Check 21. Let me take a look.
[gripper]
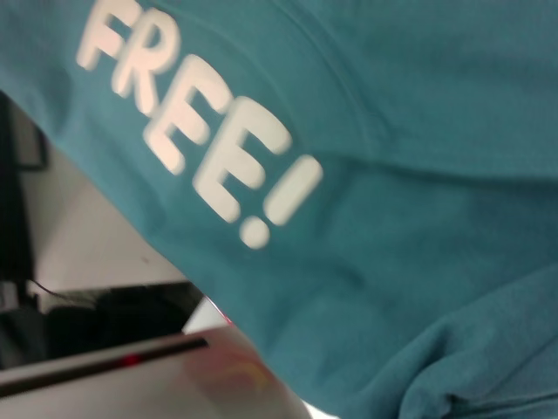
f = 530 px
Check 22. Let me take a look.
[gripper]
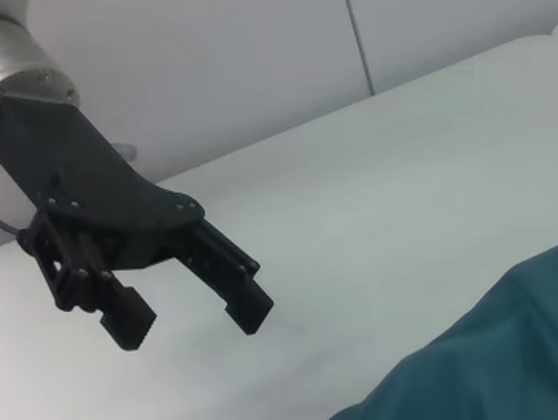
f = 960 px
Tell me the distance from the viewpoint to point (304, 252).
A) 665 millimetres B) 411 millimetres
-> A
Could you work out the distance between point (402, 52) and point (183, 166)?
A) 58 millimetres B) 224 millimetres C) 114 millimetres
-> B
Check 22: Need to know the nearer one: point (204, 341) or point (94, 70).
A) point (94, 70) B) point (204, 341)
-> B
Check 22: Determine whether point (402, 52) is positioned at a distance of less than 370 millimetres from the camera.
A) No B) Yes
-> A
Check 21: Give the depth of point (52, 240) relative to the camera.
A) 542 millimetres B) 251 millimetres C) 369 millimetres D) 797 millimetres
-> A
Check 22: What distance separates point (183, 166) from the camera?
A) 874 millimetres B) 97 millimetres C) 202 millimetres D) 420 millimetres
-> A
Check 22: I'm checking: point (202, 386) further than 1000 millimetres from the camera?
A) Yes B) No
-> B
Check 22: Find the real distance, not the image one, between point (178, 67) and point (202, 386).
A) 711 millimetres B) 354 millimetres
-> B
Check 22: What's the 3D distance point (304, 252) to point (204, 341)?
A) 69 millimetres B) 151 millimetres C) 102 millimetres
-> C
